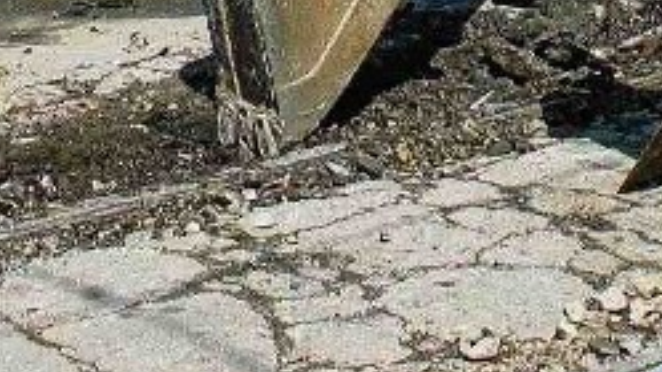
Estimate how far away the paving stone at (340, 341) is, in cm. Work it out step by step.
Edges: (291, 347), (404, 337)
Physical size: about 25.9 cm
Size in the image = sqrt((404 - 291)^2 + (347 - 337)^2) = 113 px
Focal length: about 2150 px
Distance from the camera = focal length * physical size / size in the image = 2150 * 25.9 / 113 = 492.8 cm
